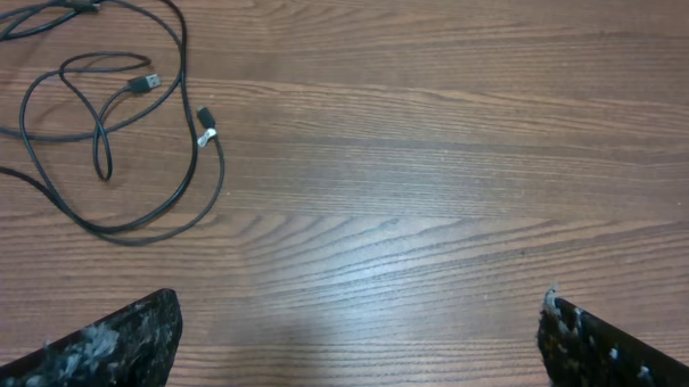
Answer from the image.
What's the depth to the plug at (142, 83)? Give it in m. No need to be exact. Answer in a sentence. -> I'd say 0.40 m.
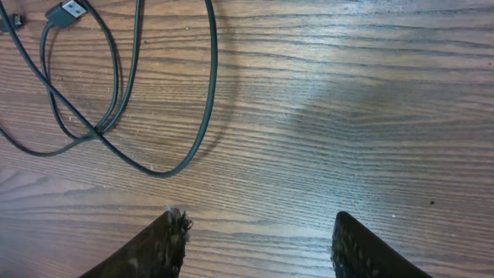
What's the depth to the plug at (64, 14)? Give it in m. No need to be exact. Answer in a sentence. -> I'd say 0.22 m.
